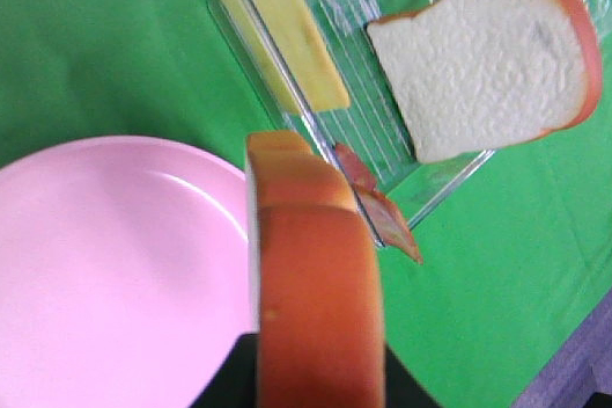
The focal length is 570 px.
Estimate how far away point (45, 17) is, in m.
0.286
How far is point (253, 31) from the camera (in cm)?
31.3
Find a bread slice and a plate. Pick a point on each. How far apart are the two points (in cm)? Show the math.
Bread slice: pixel (494, 67), depth ≈ 33.2 cm
Plate: pixel (93, 262), depth ≈ 29.2 cm
Gap in the image plane ≈ 24.3 cm
Depth gap = 33.2 − 29.2 = 4.0 cm
Distance = √(gap in the image plane² + depth gap²) = √(24.3² + 4.0²) = 24.6 cm
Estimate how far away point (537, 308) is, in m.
0.505
